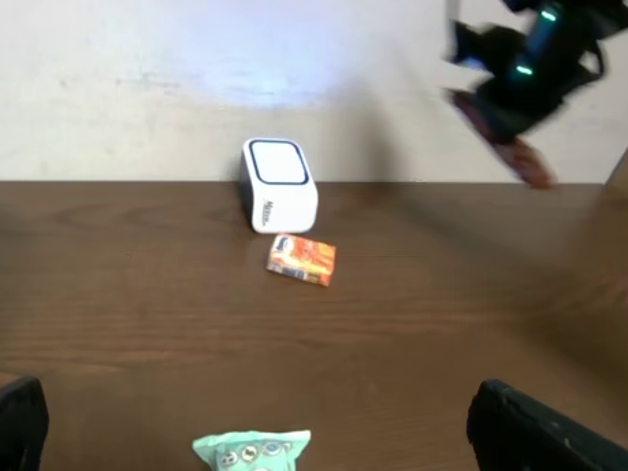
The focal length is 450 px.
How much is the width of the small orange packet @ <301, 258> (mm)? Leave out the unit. 77
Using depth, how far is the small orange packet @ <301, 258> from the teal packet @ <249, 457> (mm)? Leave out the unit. 270
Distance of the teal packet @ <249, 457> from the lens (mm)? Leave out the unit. 306
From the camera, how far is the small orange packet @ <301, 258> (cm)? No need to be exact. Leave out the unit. 53
